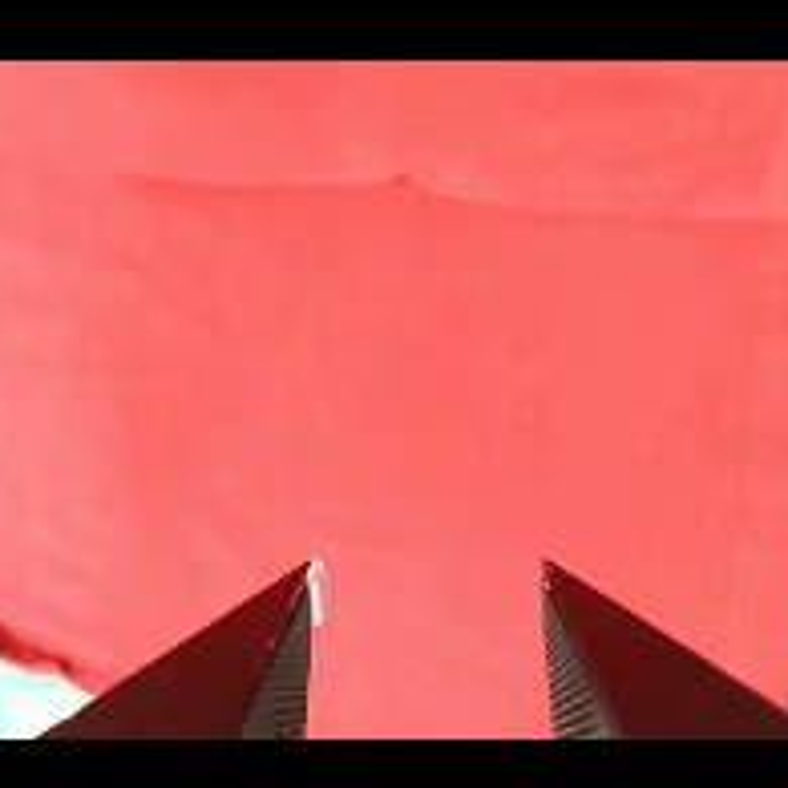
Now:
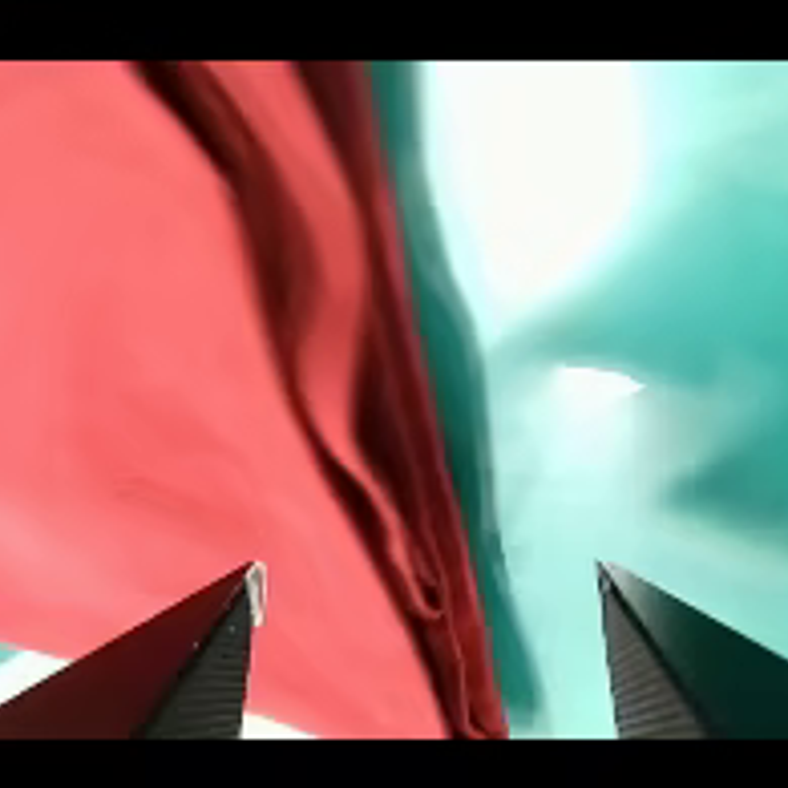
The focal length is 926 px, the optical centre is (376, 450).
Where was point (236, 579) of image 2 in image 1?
on the gripper
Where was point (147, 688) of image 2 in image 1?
on the gripper
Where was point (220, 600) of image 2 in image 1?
on the gripper
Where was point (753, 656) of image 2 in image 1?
on the gripper
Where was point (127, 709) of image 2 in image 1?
on the gripper
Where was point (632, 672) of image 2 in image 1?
on the gripper
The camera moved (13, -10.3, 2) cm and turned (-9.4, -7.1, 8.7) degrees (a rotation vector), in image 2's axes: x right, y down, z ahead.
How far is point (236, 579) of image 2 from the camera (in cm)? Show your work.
In image 1: it moves with the camera, so can't triangulate
Depth ≈ 15.5 cm
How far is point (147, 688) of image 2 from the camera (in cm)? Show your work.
In image 1: it moves with the camera, so can't triangulate
Depth ≈ 11.5 cm
